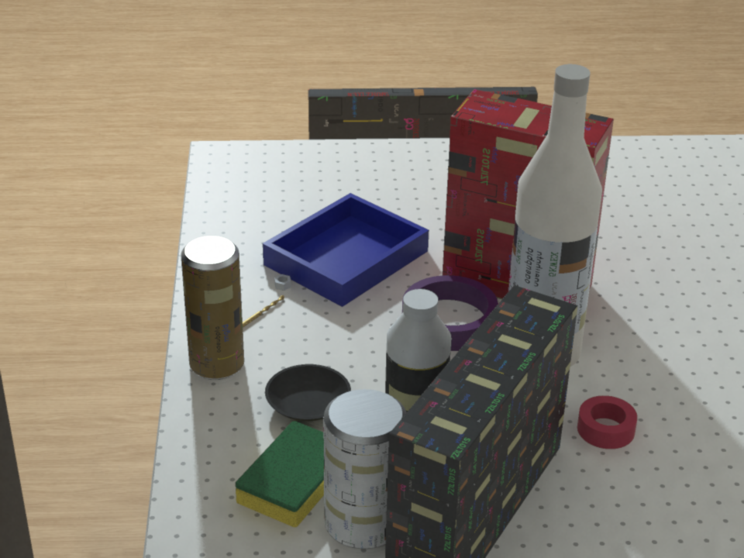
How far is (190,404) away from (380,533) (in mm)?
254

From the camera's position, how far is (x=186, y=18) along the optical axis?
13.062 ft

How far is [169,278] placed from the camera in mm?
2889

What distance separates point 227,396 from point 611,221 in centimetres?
51.6

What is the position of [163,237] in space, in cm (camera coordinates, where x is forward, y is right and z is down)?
(301.9, -46.2, -9.2)

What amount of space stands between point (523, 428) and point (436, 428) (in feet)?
0.401

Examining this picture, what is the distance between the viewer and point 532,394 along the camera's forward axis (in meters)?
1.091

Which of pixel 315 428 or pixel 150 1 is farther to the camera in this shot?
pixel 150 1

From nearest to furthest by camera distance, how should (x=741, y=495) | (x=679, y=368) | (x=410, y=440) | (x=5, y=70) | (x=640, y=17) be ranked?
(x=410, y=440) < (x=741, y=495) < (x=679, y=368) < (x=5, y=70) < (x=640, y=17)

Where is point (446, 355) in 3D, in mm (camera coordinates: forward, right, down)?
(1194, 65, 67)

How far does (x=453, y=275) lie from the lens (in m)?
1.419

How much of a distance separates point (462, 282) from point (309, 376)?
20.5 centimetres

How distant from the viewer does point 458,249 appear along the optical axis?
55.08 inches

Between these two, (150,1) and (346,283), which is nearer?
(346,283)

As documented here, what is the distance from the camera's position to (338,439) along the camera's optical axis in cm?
105.5

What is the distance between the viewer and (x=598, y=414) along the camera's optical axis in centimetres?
125.4

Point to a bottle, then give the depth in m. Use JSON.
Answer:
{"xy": [415, 348], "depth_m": 1.179}

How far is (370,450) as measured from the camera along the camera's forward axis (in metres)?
1.052
